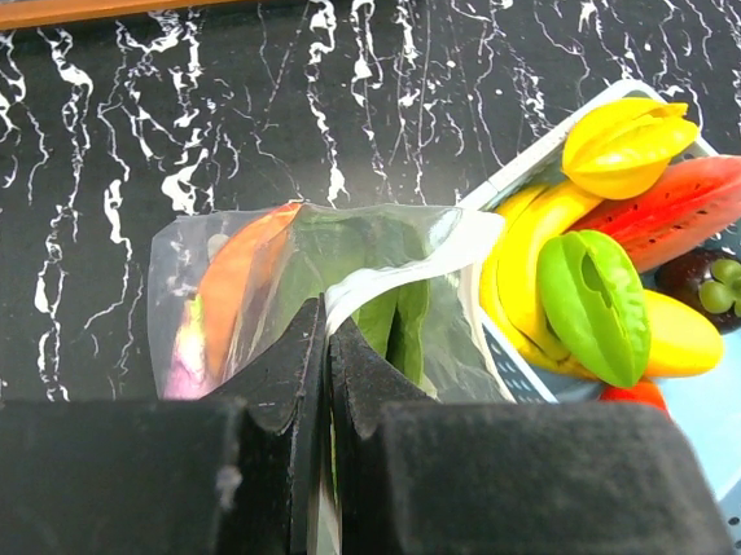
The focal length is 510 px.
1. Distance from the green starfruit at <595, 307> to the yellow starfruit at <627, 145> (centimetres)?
about 10.6 cm
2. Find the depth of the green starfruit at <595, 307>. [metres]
about 0.299 m
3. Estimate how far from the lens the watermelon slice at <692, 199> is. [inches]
about 12.6 in
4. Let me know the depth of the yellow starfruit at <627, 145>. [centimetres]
about 31.7 cm
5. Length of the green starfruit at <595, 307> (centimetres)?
about 9.7 cm
